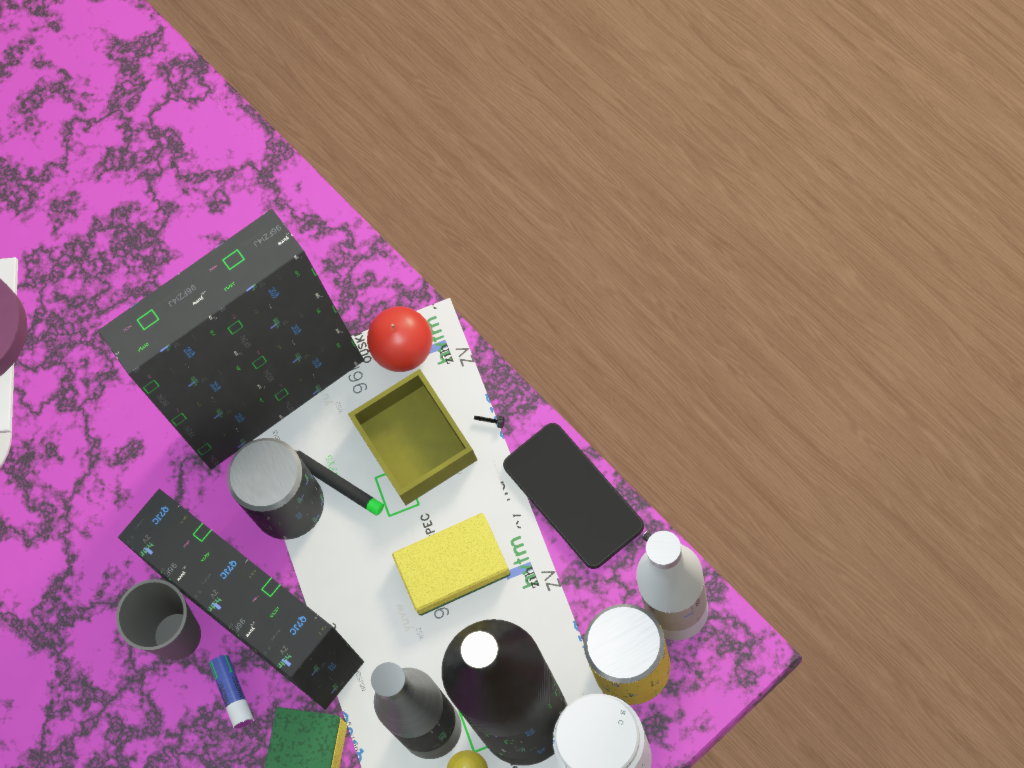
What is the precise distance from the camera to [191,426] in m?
2.06

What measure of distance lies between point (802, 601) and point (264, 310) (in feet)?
4.02

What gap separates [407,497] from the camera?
210.7 centimetres

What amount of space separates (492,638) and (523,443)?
1.329 ft

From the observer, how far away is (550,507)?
6.877ft

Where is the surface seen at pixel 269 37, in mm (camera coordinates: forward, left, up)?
(3347, 382, 546)

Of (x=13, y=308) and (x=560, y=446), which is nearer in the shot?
(x=13, y=308)

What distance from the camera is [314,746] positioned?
6.605 feet

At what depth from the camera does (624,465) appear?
3038 mm

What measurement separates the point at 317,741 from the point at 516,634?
1.002 ft

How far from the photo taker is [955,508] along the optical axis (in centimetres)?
295.7

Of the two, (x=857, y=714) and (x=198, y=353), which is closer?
(x=198, y=353)

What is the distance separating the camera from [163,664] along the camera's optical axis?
2102 millimetres

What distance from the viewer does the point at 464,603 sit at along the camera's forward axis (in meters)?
2.08

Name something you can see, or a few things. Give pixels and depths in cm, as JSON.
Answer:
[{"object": "can", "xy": [627, 653], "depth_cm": 193.4}, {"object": "battery", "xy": [231, 691], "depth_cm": 206.2}]

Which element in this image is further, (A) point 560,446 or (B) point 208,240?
(B) point 208,240

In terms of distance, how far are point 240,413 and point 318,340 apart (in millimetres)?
109

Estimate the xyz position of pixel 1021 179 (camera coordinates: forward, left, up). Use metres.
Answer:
(3.108, -0.746, 0.299)
